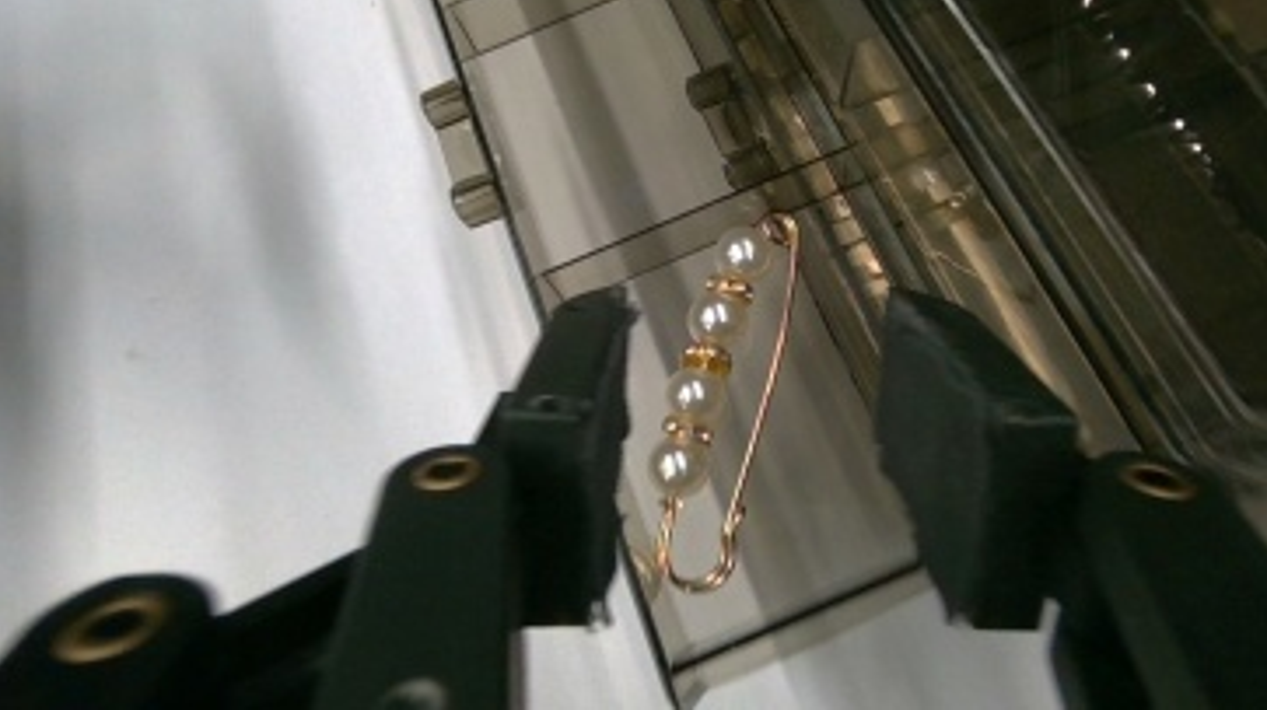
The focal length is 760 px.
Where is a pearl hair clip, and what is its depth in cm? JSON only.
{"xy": [743, 253], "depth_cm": 15.6}
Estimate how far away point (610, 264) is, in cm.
20.7
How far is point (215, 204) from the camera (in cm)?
22.5
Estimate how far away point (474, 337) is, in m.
0.20
